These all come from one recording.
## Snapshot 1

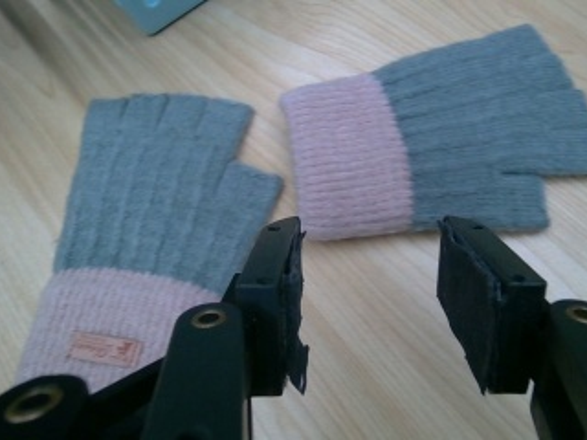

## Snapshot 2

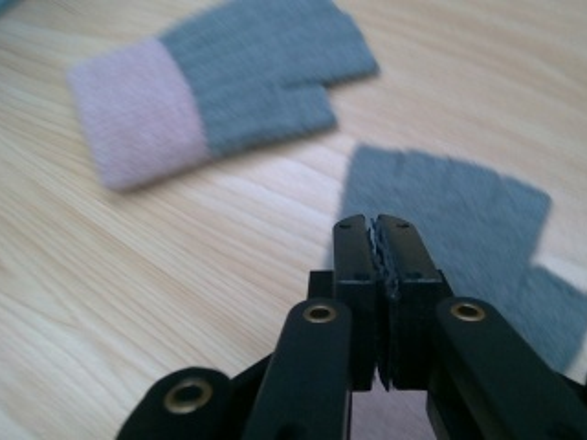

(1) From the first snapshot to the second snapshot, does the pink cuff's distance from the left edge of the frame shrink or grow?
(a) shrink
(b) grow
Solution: a
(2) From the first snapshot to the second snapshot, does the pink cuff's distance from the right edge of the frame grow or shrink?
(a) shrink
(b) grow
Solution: b
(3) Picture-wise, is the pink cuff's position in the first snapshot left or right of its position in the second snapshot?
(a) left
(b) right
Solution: b
